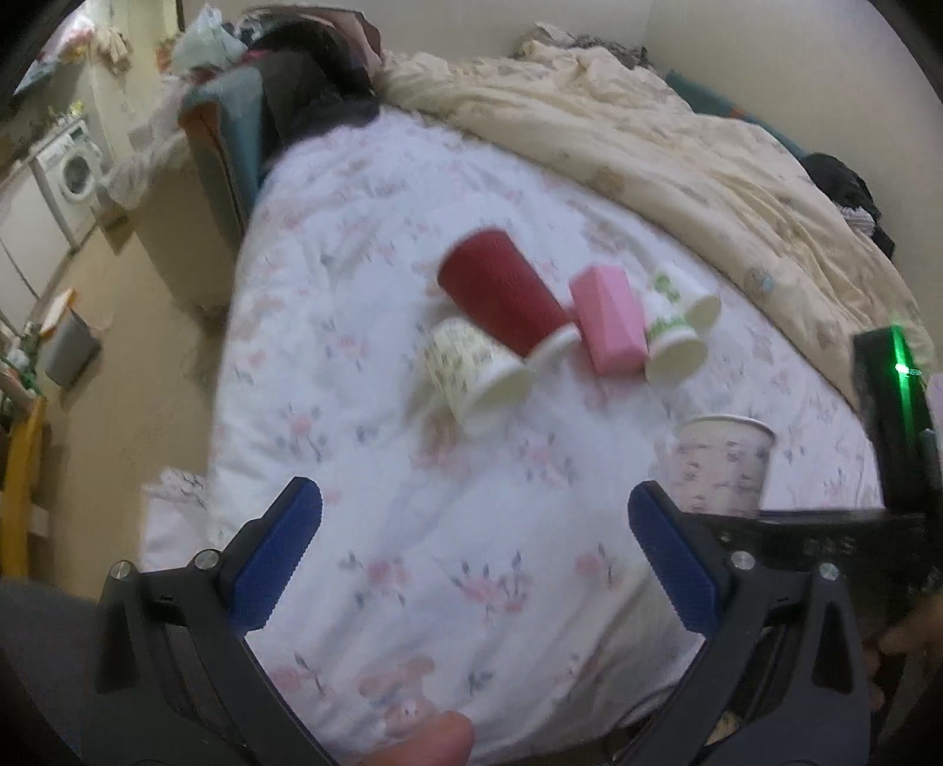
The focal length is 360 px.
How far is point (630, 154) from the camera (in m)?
0.494
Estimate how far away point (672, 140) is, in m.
0.655
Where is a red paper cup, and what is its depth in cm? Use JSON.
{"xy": [486, 275], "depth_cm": 30.6}
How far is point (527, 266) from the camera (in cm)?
31.8
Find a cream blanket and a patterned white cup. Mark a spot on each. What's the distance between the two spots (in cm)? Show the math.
Cream blanket: at (715, 182), depth ≈ 52.7 cm
Patterned white cup: at (479, 376), depth ≈ 24.5 cm
Offset across the image ≈ 61.6 cm
Depth offset = 52.7 − 24.5 = 28.2 cm
Distance = √(offset across the image² + depth offset²) = √(61.6² + 28.2²) = 67.7 cm
